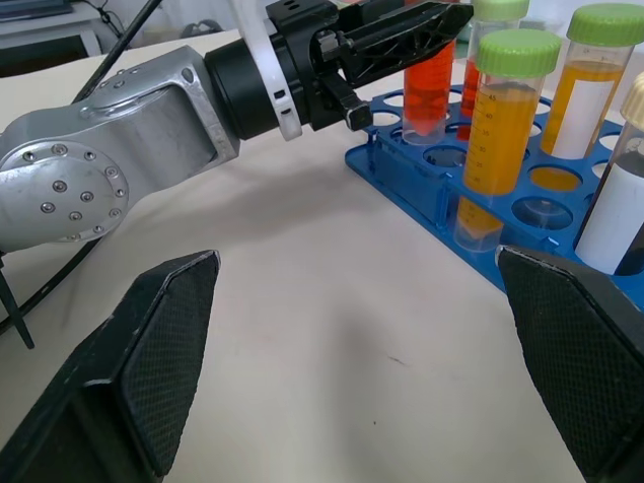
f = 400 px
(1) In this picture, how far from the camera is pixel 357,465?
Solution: ~15.0 cm.
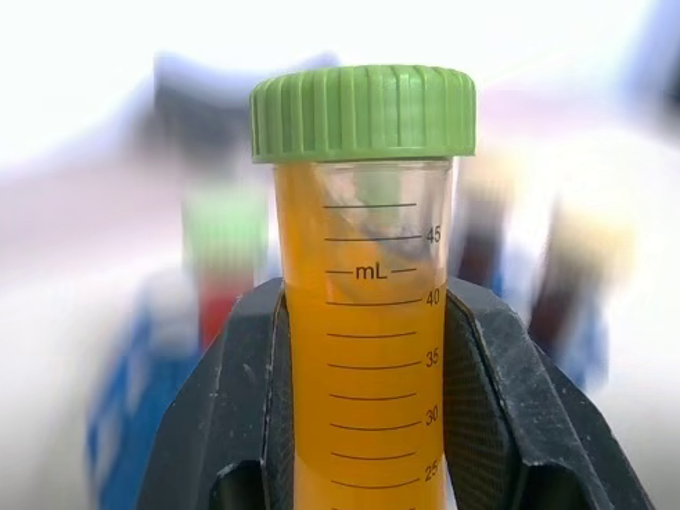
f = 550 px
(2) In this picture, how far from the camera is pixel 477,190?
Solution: ~27.2 cm.
